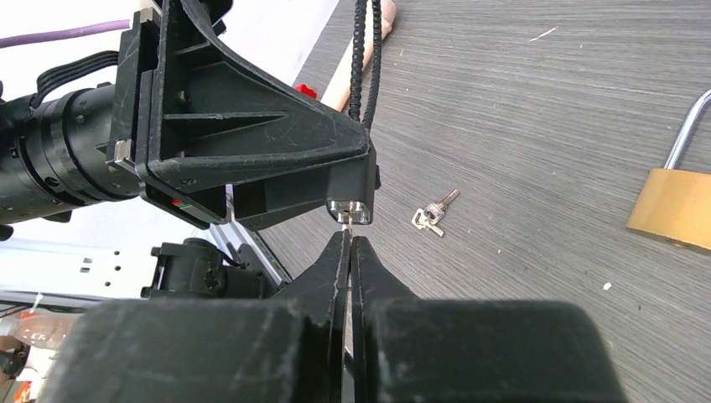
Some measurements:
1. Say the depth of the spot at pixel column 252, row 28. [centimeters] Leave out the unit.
66.7
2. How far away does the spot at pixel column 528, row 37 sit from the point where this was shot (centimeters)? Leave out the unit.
35.6
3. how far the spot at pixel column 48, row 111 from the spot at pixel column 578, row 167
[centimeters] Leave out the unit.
34.3
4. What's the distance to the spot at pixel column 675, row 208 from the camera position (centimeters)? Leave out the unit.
22.5
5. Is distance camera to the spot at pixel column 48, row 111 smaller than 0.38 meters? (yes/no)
Yes.
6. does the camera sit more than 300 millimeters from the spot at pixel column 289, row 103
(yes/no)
No.
